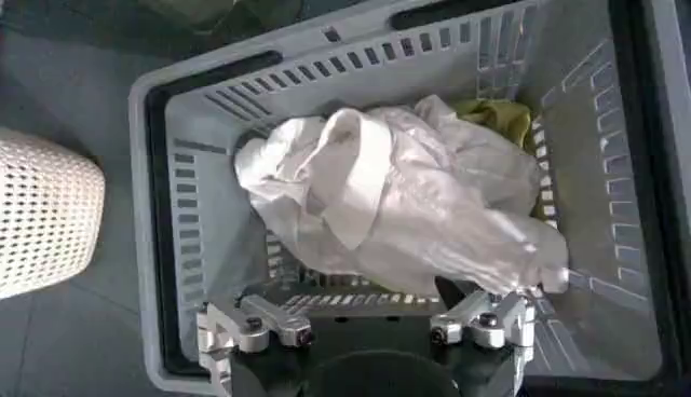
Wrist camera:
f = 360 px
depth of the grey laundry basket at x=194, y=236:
34 centimetres.
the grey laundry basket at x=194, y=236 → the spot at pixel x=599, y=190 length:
34 centimetres.
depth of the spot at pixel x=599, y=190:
25 centimetres.
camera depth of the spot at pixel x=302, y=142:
38 centimetres.
